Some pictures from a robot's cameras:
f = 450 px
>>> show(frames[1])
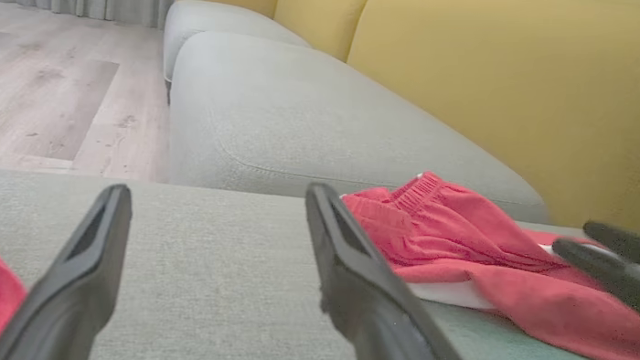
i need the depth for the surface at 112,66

1.993m

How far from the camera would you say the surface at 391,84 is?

1.378m

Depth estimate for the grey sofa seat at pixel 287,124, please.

0.697m

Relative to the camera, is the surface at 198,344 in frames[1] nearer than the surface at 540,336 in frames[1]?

yes

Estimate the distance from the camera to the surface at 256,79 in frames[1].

0.909m

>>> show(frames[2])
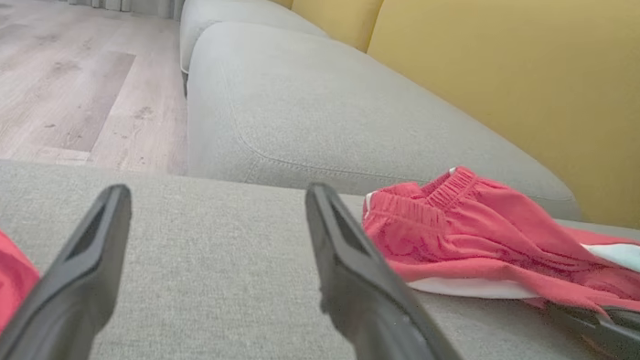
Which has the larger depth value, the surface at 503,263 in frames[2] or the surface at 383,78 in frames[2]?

the surface at 383,78 in frames[2]

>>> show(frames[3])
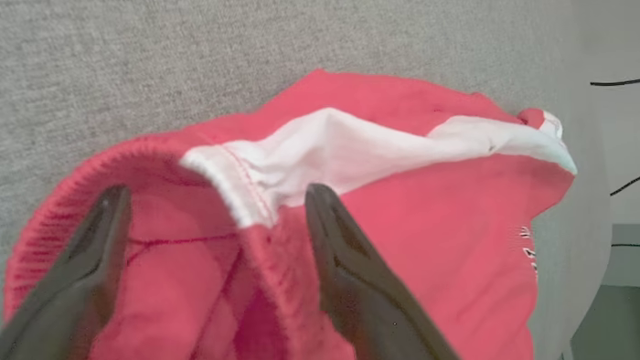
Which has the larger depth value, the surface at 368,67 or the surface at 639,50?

the surface at 639,50

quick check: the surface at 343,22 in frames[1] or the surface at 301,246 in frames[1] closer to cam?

the surface at 301,246 in frames[1]

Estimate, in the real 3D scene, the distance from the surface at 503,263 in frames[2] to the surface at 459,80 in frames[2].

0.916m

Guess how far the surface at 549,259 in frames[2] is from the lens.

0.362m

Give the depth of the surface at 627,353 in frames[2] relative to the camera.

0.281m

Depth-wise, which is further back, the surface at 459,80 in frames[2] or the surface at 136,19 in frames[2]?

the surface at 136,19 in frames[2]

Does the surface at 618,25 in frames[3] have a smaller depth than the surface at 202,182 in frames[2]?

no

